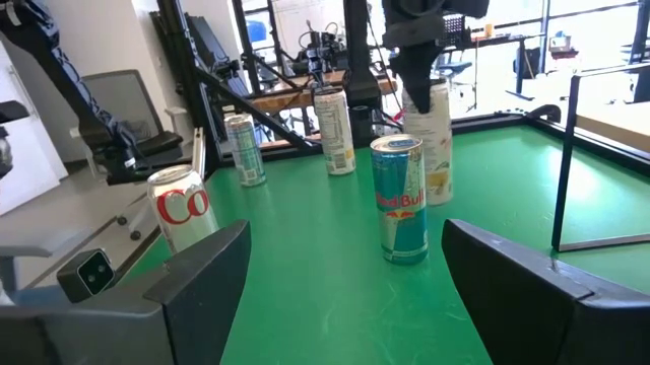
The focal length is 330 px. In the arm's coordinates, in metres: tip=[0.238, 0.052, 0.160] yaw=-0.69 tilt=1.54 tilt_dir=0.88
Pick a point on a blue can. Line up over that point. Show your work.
Blue can: at (398, 199)
Spot straight below the gripper: below the image
Error right in the image ≈ 0.052 m
Error up in the image ≈ 0.206 m
Image right, in the arm's axes = (cos(yaw), sin(yaw)) = (cos(-0.69), sin(-0.69)) = (0.771, -0.637)
Image up, in the arm's axes = (-sin(yaw), cos(yaw)) = (0.637, 0.771)
Move = error right × image right + error up × image up = 0.052 × (0.771, -0.637) + 0.206 × (0.637, 0.771) = (0.171, 0.126) m
Target = tip + move = (0.238, 0.052) + (0.171, 0.126) = (0.409, 0.178) m
Length of the move = √(0.171² + 0.126²) = 0.212 m
Lined up to begin with (within 0.02 m)? 0.212 ≥ 0.02, so no
